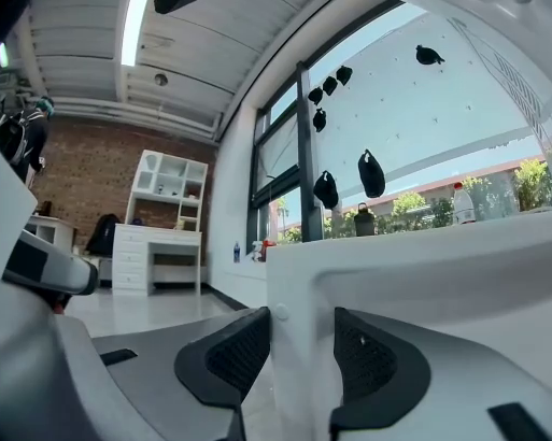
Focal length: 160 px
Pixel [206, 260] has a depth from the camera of 240.8 cm.
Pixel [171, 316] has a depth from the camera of 101.3 cm.
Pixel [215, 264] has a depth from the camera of 189.6 cm.
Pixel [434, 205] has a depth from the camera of 48.6 cm.
